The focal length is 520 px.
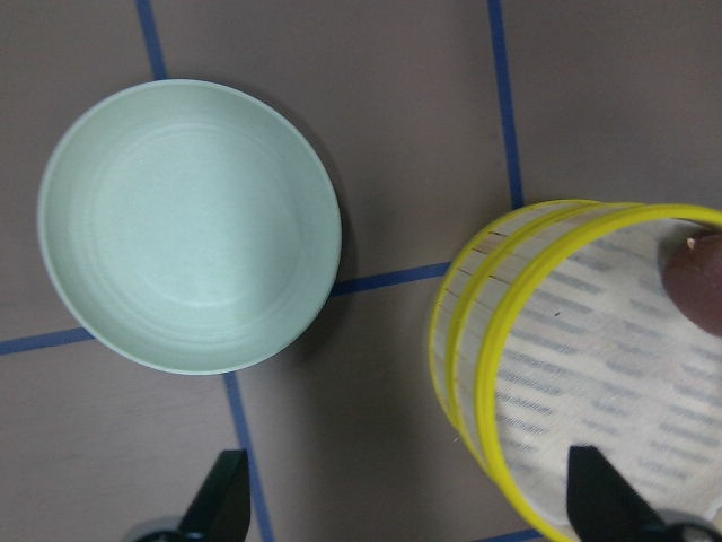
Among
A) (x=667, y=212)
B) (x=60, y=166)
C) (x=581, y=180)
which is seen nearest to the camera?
(x=667, y=212)

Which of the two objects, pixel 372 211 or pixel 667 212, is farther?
pixel 372 211

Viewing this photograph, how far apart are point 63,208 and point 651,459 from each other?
0.429m

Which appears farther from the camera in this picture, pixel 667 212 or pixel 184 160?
pixel 184 160

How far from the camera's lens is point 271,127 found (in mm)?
359

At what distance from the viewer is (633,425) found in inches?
13.44

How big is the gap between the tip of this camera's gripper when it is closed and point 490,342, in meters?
0.145

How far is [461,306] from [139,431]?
0.263 meters

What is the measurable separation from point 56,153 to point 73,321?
0.122m

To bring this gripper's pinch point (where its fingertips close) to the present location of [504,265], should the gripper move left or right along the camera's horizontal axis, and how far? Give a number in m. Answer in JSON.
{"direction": "right", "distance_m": 0.072}

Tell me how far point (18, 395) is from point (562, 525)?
1.283ft

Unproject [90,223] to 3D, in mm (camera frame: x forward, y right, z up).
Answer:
(369, -193, 35)

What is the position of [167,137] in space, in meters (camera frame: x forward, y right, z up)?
(0.368, -0.138, 0.096)

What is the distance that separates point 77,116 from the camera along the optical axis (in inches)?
14.35

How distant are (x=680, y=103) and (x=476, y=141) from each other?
0.538 ft

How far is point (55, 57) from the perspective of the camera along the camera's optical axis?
357 millimetres

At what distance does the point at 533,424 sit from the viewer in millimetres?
333

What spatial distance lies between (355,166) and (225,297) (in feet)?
0.449

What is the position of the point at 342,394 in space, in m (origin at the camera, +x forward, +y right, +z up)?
(0.411, -0.017, -0.095)

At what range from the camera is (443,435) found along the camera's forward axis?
42.3 cm

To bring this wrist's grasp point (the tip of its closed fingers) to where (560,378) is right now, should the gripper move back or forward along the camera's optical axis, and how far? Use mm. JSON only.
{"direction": "forward", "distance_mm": 171}

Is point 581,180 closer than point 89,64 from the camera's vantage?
No

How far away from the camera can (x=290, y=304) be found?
38.9 centimetres

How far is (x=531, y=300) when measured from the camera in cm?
32.1

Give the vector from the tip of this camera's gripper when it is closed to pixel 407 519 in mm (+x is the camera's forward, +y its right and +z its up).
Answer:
(271, 24, -146)

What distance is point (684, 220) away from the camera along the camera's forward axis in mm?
317

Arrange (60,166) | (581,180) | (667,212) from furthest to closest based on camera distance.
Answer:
(581,180) > (60,166) > (667,212)
